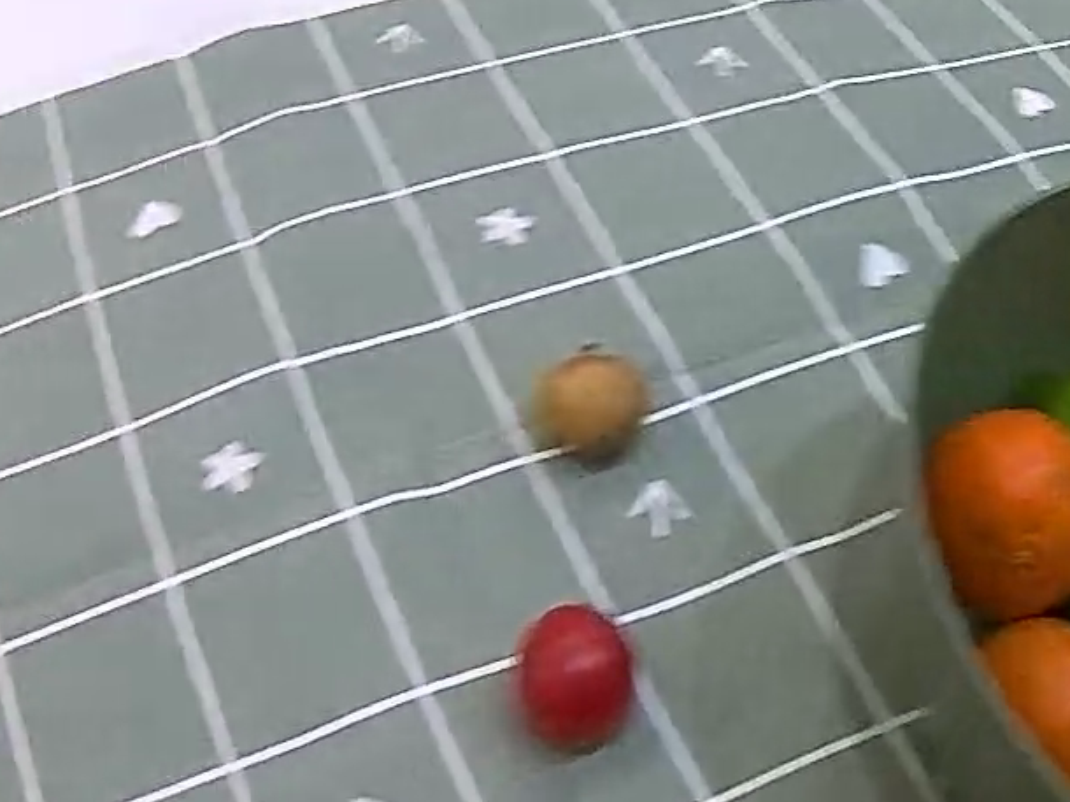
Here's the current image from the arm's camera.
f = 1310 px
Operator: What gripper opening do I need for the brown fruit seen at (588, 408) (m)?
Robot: Around 0.027 meters, I'd say.
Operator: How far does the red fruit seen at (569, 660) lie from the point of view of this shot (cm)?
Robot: The camera is 27.3 centimeters from the red fruit seen at (569, 660).
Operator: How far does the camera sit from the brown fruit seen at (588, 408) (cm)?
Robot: 30.9 centimeters.
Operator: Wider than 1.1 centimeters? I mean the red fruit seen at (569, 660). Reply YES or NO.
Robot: YES
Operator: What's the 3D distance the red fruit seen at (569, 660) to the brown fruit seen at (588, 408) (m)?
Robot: Roughly 0.067 meters in a straight line.
